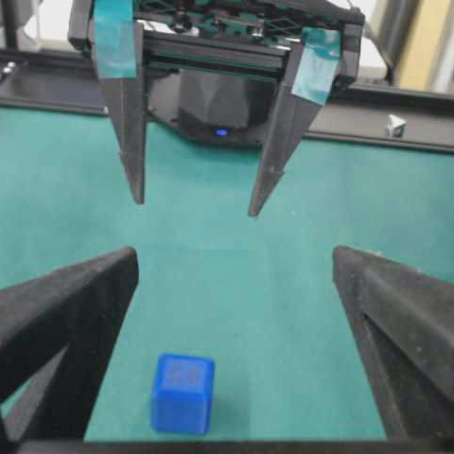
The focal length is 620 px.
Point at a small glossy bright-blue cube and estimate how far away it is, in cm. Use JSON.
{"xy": [183, 388], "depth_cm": 37.5}
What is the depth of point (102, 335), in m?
0.134
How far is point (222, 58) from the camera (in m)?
0.270
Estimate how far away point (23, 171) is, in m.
0.607
